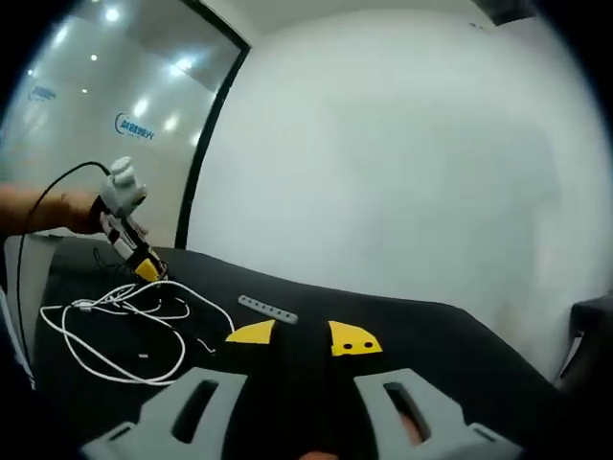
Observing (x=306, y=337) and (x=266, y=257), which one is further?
(x=266, y=257)

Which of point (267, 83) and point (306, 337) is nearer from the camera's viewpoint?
point (306, 337)

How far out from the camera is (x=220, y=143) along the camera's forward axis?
0.952m

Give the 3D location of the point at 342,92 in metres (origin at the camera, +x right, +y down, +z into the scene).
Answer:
(0.153, -0.556, 0.680)

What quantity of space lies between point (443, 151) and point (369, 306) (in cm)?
52.0

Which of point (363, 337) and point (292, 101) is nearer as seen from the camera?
point (363, 337)

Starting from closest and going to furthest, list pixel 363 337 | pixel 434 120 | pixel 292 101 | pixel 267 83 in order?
pixel 363 337
pixel 434 120
pixel 292 101
pixel 267 83

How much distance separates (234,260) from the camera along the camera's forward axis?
31.53 inches

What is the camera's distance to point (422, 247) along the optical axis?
0.508 metres

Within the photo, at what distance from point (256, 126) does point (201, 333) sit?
0.897m

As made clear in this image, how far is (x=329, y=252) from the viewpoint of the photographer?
633 millimetres

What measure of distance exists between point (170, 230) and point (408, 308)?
43.37 inches

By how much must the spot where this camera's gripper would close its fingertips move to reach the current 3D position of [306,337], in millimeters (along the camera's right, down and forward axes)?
(-10, 93, 119)

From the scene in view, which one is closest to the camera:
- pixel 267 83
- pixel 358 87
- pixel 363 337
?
pixel 363 337

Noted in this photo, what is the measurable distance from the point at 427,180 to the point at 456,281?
0.312 meters

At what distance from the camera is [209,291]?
0.371 meters

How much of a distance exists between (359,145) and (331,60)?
1.788 feet

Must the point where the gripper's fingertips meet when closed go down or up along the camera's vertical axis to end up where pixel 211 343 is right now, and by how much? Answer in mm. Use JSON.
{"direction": "down", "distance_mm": 74}

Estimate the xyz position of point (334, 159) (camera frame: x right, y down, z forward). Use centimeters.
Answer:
(10.3, -23.7, 66.1)

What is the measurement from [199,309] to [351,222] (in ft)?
1.585

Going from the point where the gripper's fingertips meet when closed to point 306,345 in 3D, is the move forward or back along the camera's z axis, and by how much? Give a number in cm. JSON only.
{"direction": "forward", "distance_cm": 9.7}

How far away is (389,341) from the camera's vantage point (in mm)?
243

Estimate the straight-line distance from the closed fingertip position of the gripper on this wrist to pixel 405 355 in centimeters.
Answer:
17.4

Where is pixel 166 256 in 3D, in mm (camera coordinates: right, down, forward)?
(-510, 102, 613)

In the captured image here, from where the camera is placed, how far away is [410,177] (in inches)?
21.41

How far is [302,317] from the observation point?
0.328m

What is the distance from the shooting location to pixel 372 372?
0.058 meters
